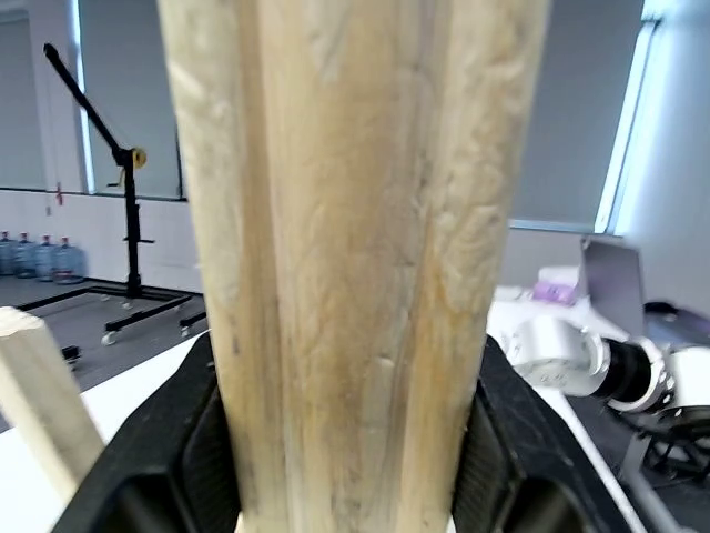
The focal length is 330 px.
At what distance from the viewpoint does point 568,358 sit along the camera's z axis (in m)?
0.328

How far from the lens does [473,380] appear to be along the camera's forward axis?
0.197 feet

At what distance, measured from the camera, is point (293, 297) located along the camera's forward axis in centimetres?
5.5

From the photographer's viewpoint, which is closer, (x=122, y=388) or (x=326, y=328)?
(x=326, y=328)

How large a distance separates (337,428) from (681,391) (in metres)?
0.425

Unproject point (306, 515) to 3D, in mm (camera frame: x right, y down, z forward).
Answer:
(-10, 47, 70)

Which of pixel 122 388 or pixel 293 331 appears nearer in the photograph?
pixel 293 331

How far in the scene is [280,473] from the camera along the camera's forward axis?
0.066 m

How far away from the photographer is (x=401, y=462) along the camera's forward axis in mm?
65

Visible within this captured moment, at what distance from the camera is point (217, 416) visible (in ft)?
0.201

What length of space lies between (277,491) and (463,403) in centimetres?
4.1

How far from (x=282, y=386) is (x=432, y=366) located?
0.087 ft

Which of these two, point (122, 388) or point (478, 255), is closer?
point (478, 255)

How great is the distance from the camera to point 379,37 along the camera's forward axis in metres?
0.045

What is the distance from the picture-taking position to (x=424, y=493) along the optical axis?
0.220ft

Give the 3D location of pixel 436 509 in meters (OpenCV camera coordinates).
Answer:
(0.017, 0.044, 0.069)

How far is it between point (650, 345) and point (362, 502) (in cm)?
41.7

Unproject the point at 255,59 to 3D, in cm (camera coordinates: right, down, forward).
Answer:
(-1.4, -3.2, 4.7)

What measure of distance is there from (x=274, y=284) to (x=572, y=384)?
1.251 feet

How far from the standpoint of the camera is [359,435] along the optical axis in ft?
0.204

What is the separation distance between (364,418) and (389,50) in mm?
58
